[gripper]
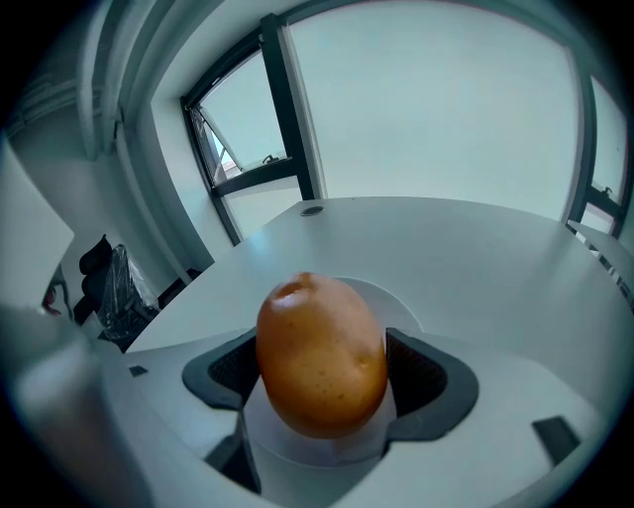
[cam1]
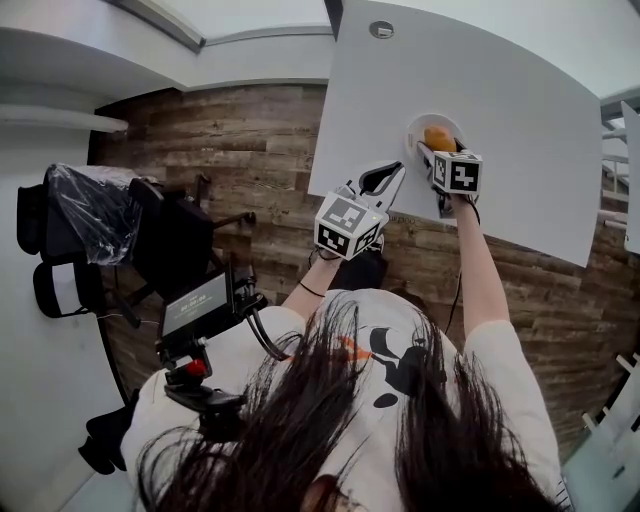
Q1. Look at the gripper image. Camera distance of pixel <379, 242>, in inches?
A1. 8.4

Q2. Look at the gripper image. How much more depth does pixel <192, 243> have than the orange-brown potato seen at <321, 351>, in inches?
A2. 45.3

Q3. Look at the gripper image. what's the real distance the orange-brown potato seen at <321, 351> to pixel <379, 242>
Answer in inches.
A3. 7.7

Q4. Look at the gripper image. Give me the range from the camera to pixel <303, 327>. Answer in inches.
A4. 2.2

